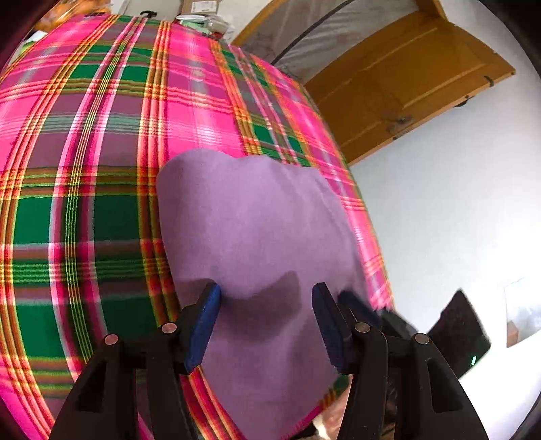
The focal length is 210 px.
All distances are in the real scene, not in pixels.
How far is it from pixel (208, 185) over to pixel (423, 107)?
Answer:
49.3 inches
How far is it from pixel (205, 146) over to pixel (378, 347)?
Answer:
8.9 inches
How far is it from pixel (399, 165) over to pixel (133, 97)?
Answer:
54.8 inches
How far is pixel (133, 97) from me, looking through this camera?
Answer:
6.3 inches
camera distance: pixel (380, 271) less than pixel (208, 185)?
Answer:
no
